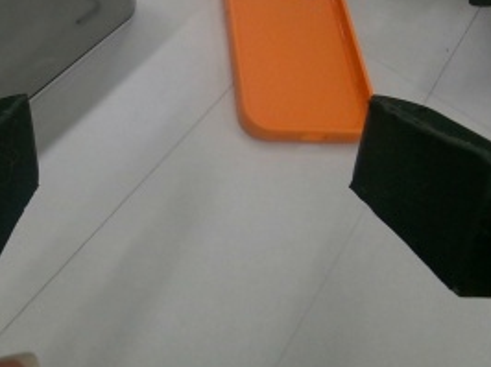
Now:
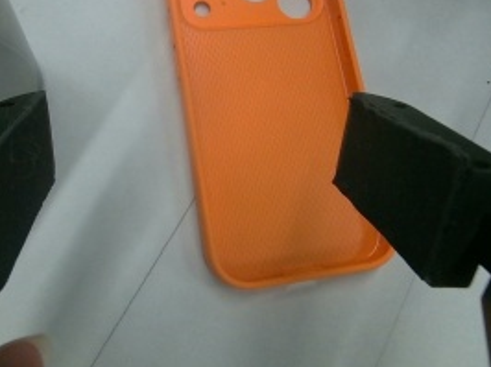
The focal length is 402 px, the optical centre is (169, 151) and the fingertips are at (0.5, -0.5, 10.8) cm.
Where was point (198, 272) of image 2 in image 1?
[233, 126]
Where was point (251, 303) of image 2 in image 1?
[271, 153]
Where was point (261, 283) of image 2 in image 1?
[279, 137]
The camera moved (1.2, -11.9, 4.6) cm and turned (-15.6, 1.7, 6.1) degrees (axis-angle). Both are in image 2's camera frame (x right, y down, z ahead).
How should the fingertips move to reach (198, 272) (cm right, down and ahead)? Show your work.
Same point in image 1: (233, 126)
Lens distortion: small
Without the rotation = (233, 126) rotated by (15.6, -1.7, -6.1) degrees = (215, 5)
Disparity in y = 5 - 272 = -267 px
Pixels from centre = 5 - 151 = -146 px
Depth = (focal length · move down - pixels from centre · move ahead) / disparity = (402 · (-11.9) - (-146) · 4.6) / (-267) = (-4783.8 - (-671.6)) / (-267) = -4112.2 / (-267) = 15.4 cm
Right of the camera = (x - centre x) · depth / focal length = (198 - 169) · 15.4 / 402 = 1.1 cm
Down from the camera = (y - centre y) · depth / focal length = (272 - 151) · 15.4 / 402 = 4.6 cm
From the fingertips = (right, down, depth) - fingertips = (1.1, 4.6, 15.4) - (0.5, -0.5, 10.8) = (0.6, 5.1, 4.6) cm
Between the fingers? no
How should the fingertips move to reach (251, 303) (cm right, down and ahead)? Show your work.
Same point in image 1: (271, 153)
Lens distortion: small
Without the rotation = (271, 153) rotated by (15.6, -1.7, -6.1) degrees = (256, 31)
Disparity in y = 31 - 303 = -272 px
Pixels from centre = 31 - 151 = -120 px
Depth = (focal length · move down - pixels from centre · move ahead) / disparity = (402 · (-11.9) - (-120) · 4.6) / (-272) = (-4783.8 - (-552)) / (-272) = -4231.8 / (-272) = 15.6 cm
Right of the camera = (x - centre x) · depth / focal length = (251 - 169) · 15.6 / 402 = 3.2 cm
Down from the camera = (y - centre y) · depth / focal length = (303 - 151) · 15.6 / 402 = 5.9 cm
From the fingertips = (right, down, depth) - fingertips = (3.2, 5.9, 15.6) - (0.5, -0.5, 10.8) = (2.7, 6.4, 4.8) cm
Between the fingers? no
